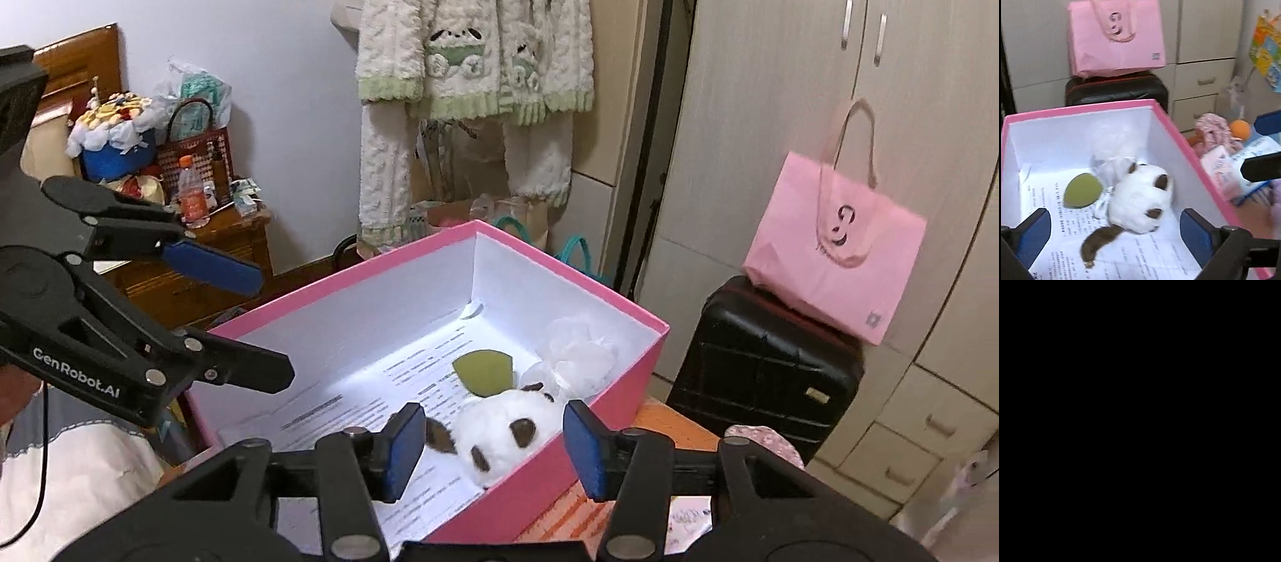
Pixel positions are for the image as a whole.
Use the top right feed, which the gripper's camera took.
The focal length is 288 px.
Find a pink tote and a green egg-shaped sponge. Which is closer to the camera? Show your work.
Pink tote: pixel (1117, 36), depth ≈ 92.5 cm
Green egg-shaped sponge: pixel (1082, 192), depth ≈ 35.9 cm
Compare the depths: 35.9 < 92.5
Closer: green egg-shaped sponge
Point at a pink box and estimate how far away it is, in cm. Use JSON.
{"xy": [1079, 108], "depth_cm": 37.7}
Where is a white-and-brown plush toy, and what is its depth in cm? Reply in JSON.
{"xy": [1140, 201], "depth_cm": 31.4}
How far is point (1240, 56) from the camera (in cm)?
125.8
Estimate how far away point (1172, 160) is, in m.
0.344
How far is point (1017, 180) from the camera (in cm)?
38.6
